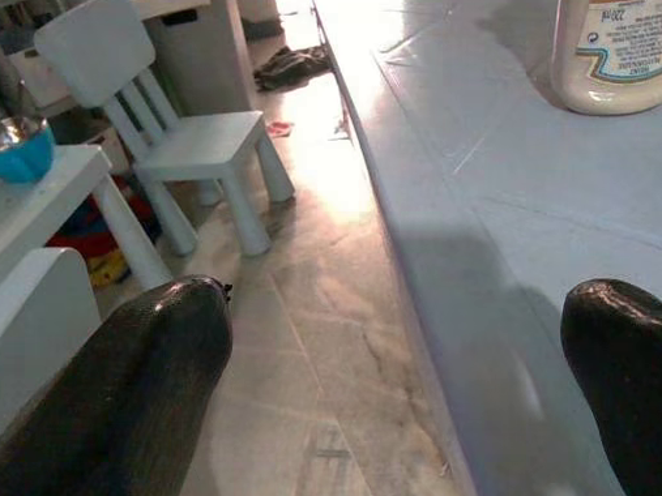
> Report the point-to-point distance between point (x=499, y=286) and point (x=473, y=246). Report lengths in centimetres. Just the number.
2.3
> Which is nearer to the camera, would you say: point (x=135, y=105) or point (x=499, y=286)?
point (x=499, y=286)
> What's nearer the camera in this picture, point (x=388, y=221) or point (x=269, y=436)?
point (x=388, y=221)
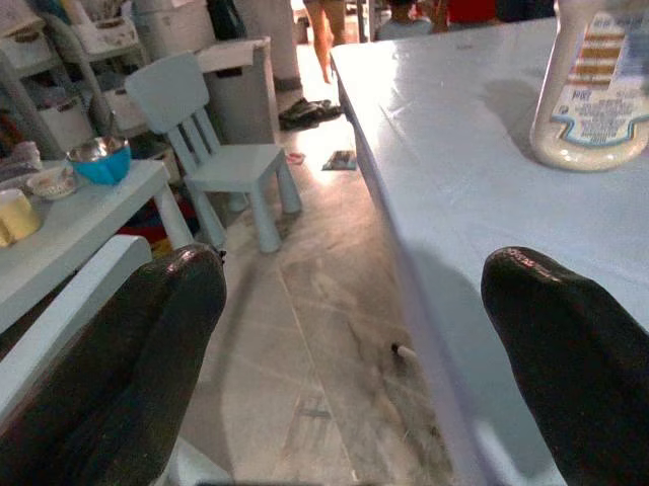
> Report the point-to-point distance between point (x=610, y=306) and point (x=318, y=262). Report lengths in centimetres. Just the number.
122.1
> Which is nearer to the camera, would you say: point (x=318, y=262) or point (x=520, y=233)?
point (x=520, y=233)
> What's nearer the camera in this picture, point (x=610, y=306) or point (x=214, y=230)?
point (x=610, y=306)
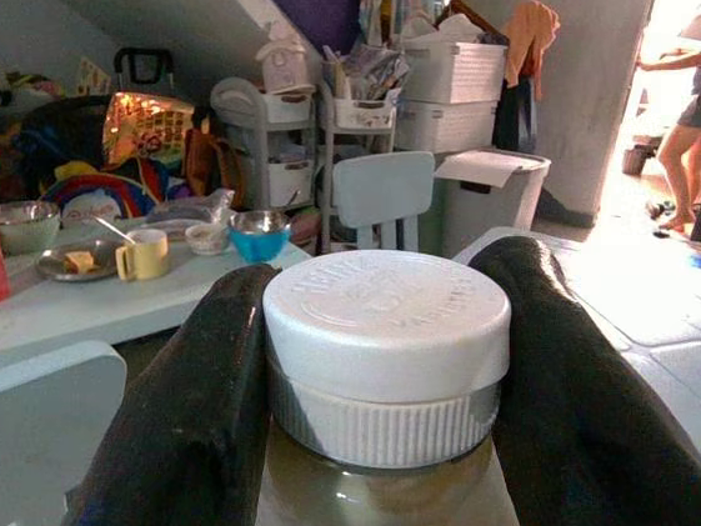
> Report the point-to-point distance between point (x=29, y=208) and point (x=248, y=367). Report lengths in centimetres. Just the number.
122.7
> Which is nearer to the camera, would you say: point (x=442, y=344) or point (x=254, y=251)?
point (x=442, y=344)
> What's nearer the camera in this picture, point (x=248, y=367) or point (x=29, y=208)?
point (x=248, y=367)
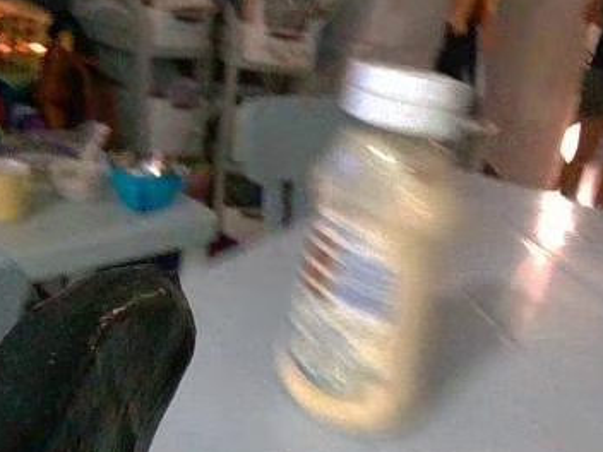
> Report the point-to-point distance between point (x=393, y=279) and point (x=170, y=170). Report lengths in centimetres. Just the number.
100.0
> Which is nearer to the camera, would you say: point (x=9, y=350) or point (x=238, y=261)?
point (x=9, y=350)
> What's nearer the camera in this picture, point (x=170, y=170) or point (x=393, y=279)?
point (x=393, y=279)
